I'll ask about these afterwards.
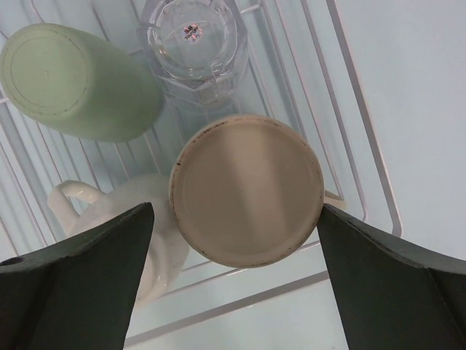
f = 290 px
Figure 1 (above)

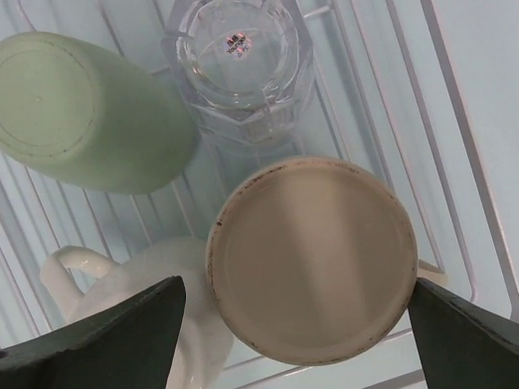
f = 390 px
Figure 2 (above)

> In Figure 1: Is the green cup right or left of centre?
left
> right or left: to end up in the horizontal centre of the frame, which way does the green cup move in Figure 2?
right
